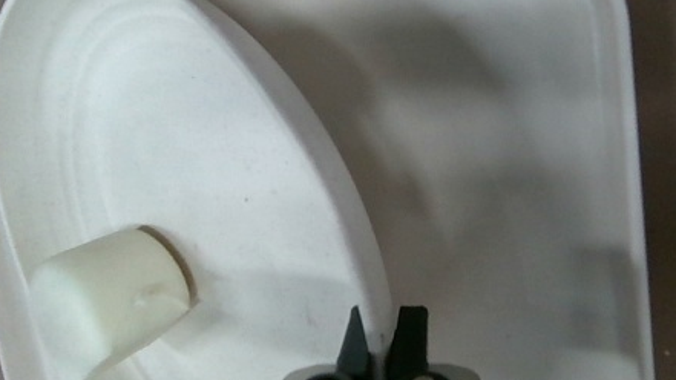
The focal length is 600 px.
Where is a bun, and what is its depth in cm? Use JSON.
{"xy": [111, 298], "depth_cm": 18.1}
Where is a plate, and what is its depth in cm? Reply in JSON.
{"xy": [149, 150], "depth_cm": 19.1}
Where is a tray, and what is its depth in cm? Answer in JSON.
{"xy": [548, 137], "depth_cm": 15.9}
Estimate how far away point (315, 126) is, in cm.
14.5
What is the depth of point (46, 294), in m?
0.18
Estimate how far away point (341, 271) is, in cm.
16.5
